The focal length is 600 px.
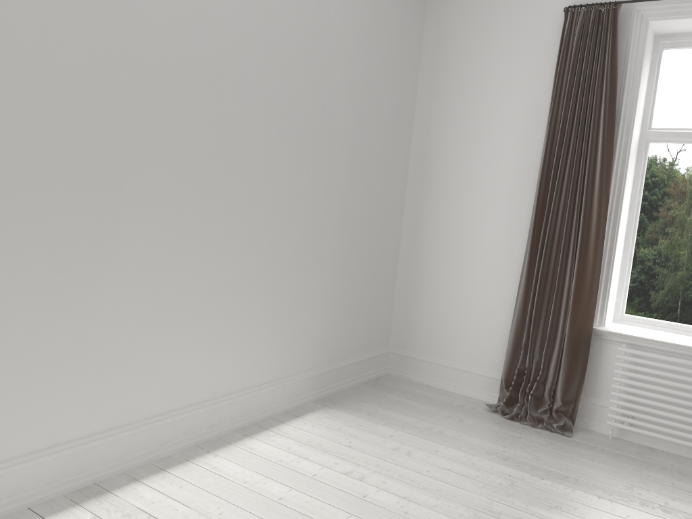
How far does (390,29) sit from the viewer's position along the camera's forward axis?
162 inches

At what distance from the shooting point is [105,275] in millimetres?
2520

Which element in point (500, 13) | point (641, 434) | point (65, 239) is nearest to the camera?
point (65, 239)

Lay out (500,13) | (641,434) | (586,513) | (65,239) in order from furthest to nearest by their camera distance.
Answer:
1. (500,13)
2. (641,434)
3. (586,513)
4. (65,239)

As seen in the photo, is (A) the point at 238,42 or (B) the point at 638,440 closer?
(A) the point at 238,42

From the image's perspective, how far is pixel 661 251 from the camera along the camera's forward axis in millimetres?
3987

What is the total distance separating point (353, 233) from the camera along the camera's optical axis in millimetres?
4082

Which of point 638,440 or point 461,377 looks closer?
point 638,440

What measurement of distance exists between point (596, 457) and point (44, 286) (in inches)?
119

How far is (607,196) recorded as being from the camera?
3.73m

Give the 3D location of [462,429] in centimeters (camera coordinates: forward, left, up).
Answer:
(369, -72, -105)

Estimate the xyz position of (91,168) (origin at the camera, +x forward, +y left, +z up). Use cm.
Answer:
(240, 102, 36)

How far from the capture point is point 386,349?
4691 millimetres

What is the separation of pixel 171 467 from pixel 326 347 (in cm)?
144

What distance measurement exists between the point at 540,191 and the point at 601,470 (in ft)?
5.71

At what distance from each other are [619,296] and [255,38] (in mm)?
2910

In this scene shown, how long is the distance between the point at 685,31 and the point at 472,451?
9.70 ft

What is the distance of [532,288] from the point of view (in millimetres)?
3986

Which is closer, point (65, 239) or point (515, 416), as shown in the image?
point (65, 239)

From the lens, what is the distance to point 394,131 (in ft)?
14.3

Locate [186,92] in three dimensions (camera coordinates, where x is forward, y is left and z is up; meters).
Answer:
(2.74, 0.73, 0.76)

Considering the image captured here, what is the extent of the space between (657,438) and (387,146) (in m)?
2.59

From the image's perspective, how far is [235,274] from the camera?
318 cm
